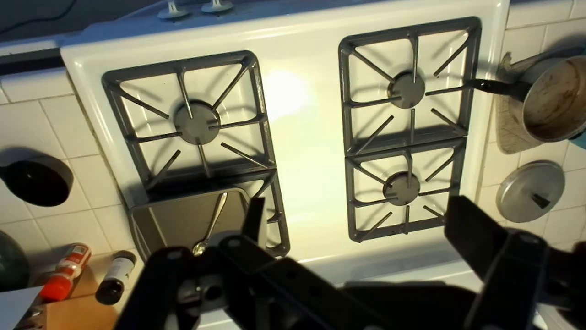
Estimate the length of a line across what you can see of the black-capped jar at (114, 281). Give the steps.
Physical span ≈ 11.5 cm
Edge pixels: (104, 304), (129, 251)
Apparent span = √((129 − 104)² + (304 − 251)²) = 59 px
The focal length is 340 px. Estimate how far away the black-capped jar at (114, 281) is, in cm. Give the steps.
Distance from the camera = focal length × physical span ÷ apparent span = 340 × 11.5 ÷ 59 = 66.3 cm
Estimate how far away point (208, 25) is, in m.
0.551
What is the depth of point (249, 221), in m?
0.132
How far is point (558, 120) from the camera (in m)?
0.670
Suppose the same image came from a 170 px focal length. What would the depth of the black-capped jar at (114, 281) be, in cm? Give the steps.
Distance from the camera = focal length × physical span ÷ apparent span = 170 × 11.5 ÷ 59 = 33.1 cm
